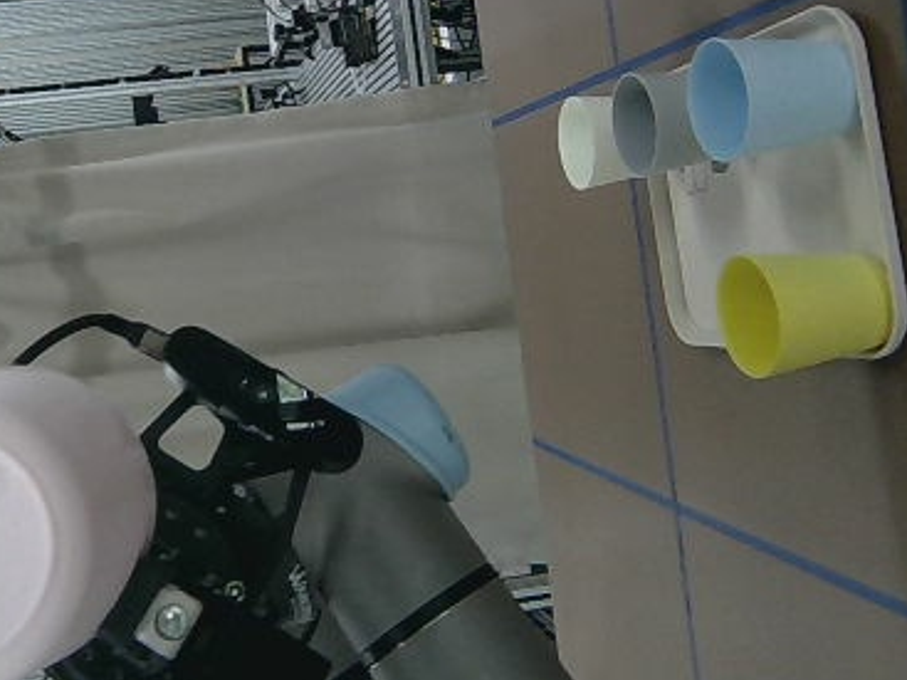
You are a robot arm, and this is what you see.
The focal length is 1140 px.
To fit around the light blue cup located at column 762, row 95, the fingers should spread 65 millimetres.
